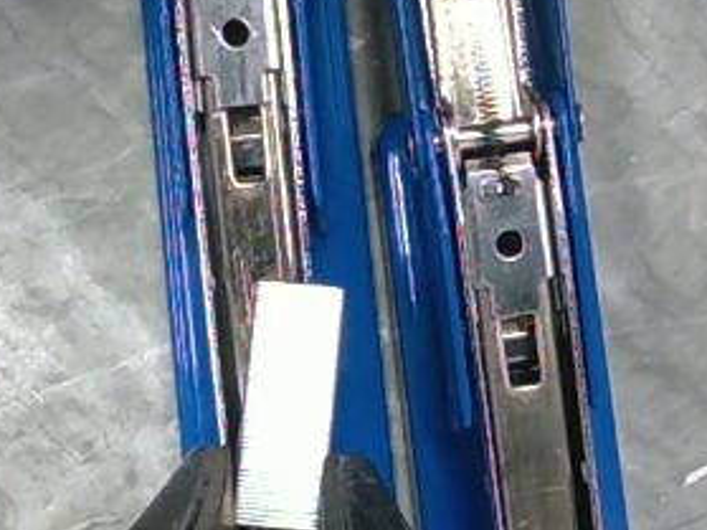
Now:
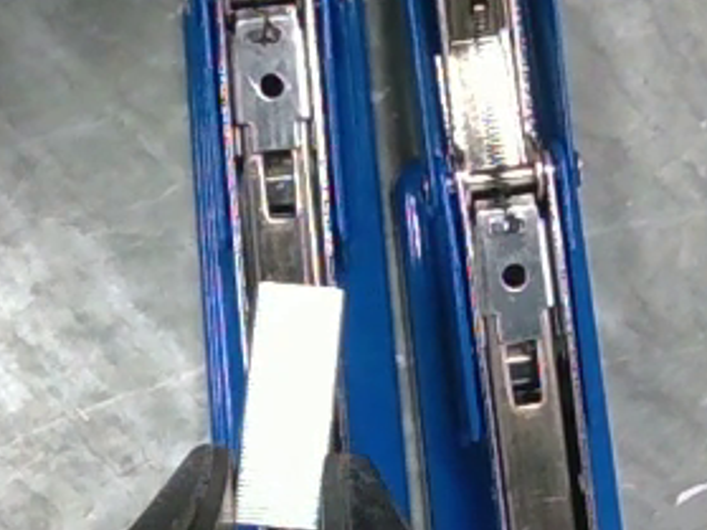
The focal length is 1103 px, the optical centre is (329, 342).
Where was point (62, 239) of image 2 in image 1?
[10, 206]
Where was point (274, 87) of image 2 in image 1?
[239, 34]
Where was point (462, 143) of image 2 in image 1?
[450, 95]
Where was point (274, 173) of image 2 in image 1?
[241, 131]
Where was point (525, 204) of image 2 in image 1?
[521, 163]
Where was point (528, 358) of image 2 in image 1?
[525, 334]
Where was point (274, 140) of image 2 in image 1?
[240, 95]
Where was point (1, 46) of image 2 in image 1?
out of view
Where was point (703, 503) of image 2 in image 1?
out of view
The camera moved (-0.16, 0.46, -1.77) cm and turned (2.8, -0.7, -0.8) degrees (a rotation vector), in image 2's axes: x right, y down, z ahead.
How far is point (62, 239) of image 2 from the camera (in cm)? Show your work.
Same point in image 1: (10, 206)
Lens distortion: small
Without the rotation = (10, 206) rotated by (-2.8, 0.7, 0.8) degrees = (28, 257)
Shift in x = 28 - 62 = -34 px
Pixels from centre = 28 - 329 = -301 px
Depth = (focal length * move right - pixels from centre * move ahead) / shift = (1103 * (-0.16) - (-301) * (-1.77)) / (-34) = (-176.48 - 532.77) / (-34) = -709.25 / (-34) = 20.9 cm
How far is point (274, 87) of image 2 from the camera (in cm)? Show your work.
Same point in image 1: (239, 34)
Lens distortion: small
Without the rotation = (239, 34) rotated by (-2.8, 0.7, 0.8) degrees = (257, 91)
Shift in x = 257 - 274 = -17 px
Pixels from centre = 257 - 329 = -72 px
Depth = (focal length * move right - pixels from centre * move ahead) / shift = (1103 * (-0.16) - (-72) * (-1.77)) / (-17) = (-176.48 - 127.44) / (-17) = -303.92 / (-17) = 17.9 cm
